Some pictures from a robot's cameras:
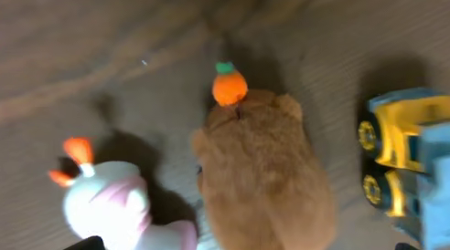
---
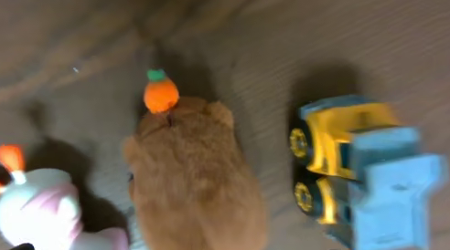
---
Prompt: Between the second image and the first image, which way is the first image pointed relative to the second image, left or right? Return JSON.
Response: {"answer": "left"}

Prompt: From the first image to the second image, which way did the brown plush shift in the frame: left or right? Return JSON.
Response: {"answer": "left"}

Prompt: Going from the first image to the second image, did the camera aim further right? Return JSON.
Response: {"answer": "yes"}

